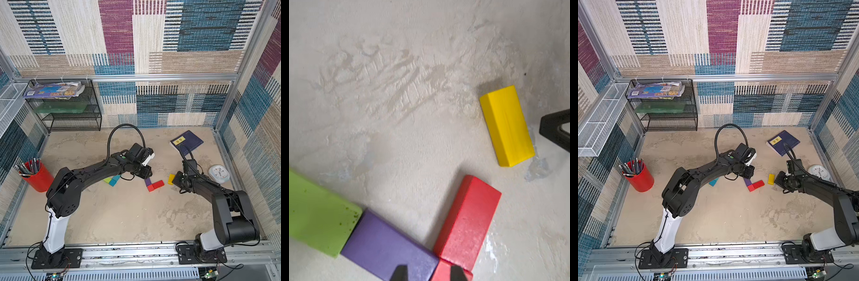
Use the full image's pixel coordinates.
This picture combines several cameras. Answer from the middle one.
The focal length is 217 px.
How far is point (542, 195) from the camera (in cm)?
20.9
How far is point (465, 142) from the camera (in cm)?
18.6
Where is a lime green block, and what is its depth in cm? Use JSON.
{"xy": [300, 209], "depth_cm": 12.7}
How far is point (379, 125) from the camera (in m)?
0.16
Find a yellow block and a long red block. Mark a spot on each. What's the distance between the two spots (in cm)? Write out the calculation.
Yellow block: pixel (506, 124), depth ≈ 18.6 cm
Long red block: pixel (466, 221), depth ≈ 16.4 cm
Offset in the image plane ≈ 8.1 cm
Depth offset = 18.6 − 16.4 = 2.2 cm
Distance = √(offset in the image plane² + depth offset²) = √(8.1² + 2.2²) = 8.4 cm
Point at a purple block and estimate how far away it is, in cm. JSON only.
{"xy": [390, 255], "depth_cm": 14.2}
